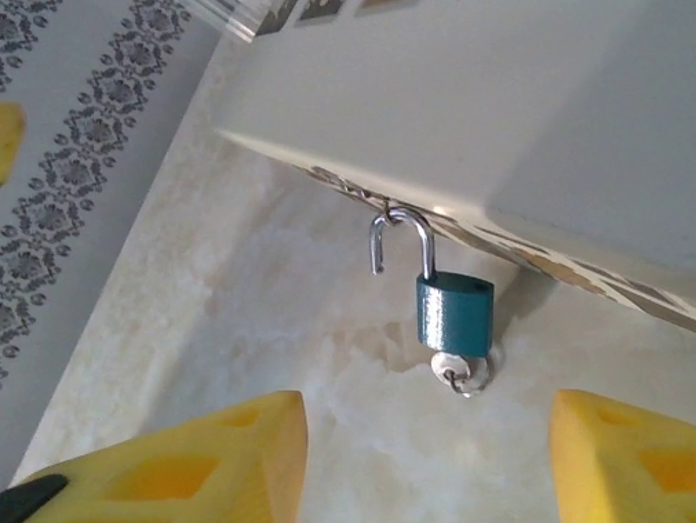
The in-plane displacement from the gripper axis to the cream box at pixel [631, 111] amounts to 2.8 centimetres to the right and 5.2 centimetres up.
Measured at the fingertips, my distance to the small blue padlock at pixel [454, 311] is 7.6 centimetres.
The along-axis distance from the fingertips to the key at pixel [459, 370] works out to 7.5 centimetres.
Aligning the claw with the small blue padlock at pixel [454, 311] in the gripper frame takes 0.9 centimetres to the right and 2.9 centimetres down.
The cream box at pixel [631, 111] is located 6.0 centimetres from the end effector's fingertips.
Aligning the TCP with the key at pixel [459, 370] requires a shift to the right.
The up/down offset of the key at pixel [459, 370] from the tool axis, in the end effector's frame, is 5.7 centimetres down.
